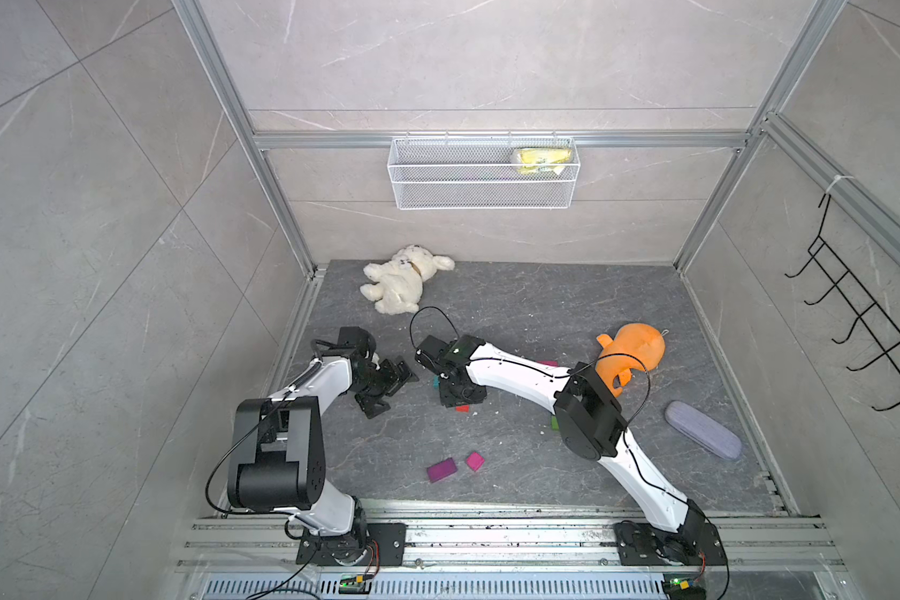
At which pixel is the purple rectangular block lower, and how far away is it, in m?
(437, 471), 0.837 m
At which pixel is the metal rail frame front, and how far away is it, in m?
(220, 560), 0.737 m
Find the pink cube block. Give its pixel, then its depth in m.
(475, 461), 0.846 m
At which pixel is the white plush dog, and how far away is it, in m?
(395, 288), 1.043 m
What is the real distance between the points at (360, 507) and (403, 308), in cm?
50.7
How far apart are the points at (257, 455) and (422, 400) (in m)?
0.507
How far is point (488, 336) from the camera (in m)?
1.067
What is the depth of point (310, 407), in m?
0.476
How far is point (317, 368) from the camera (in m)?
0.593
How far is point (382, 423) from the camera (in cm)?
91.1
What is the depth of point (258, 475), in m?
0.452
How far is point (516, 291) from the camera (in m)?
1.166
